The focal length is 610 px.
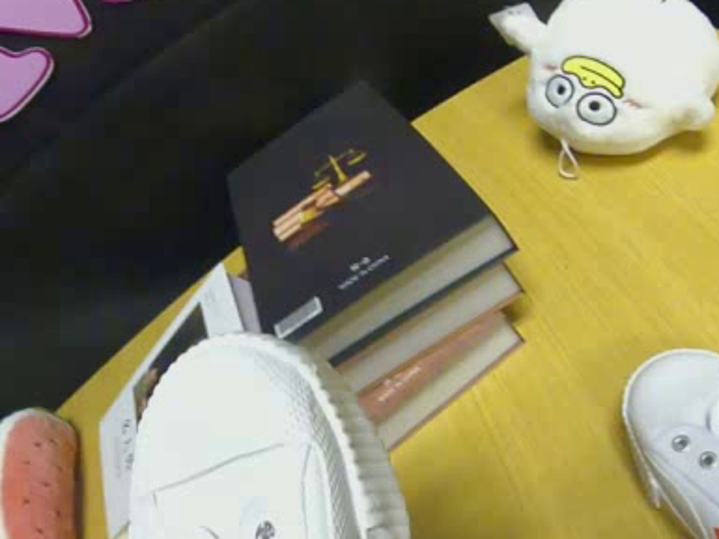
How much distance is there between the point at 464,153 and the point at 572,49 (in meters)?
0.199

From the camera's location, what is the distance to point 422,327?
1.320 ft

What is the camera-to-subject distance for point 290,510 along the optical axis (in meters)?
0.124

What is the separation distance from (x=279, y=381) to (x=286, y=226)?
33.7 cm

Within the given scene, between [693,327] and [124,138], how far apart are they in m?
0.666

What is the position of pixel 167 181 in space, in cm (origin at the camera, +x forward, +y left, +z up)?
(78.0, 24.6, 14.4)

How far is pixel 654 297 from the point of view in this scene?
1.284 ft

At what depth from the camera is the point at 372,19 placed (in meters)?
0.745

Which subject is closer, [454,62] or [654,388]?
[654,388]

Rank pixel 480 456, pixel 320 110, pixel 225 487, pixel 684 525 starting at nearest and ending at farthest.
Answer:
pixel 225 487 < pixel 684 525 < pixel 480 456 < pixel 320 110

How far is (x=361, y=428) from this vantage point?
0.467 ft

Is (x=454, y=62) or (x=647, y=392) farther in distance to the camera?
(x=454, y=62)

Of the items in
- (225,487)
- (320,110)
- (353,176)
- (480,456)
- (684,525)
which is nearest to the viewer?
(225,487)

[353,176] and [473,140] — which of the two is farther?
[473,140]

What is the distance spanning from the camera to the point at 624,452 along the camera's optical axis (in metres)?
0.332

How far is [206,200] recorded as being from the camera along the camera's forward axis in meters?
0.816

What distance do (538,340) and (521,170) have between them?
0.214 meters

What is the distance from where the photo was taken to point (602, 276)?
0.428 m

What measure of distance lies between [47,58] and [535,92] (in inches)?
20.99

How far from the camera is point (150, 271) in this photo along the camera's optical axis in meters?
0.845

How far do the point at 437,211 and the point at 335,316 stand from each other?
99 mm

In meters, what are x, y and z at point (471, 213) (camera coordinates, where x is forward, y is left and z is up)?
(0.364, -0.066, 0.041)

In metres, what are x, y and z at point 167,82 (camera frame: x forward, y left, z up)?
(0.706, 0.226, 0.279)
